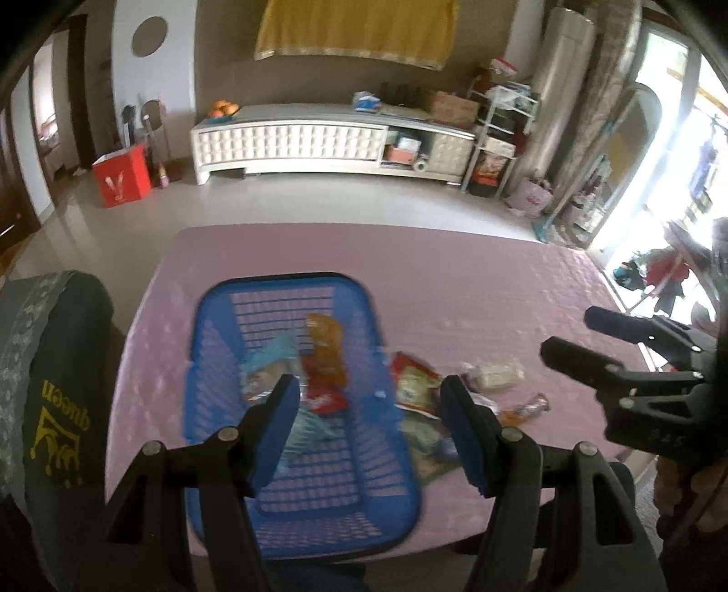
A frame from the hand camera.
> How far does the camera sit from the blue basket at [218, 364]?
0.26 m.
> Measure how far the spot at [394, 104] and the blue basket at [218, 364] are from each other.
1.74 m.
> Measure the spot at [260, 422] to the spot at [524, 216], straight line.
2.01 m.
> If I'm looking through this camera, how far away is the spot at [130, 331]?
0.32 m.
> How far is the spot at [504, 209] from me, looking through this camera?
1.63 m.
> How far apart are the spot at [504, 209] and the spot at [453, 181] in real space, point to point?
0.39 m.
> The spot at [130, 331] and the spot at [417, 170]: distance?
1.64 m.
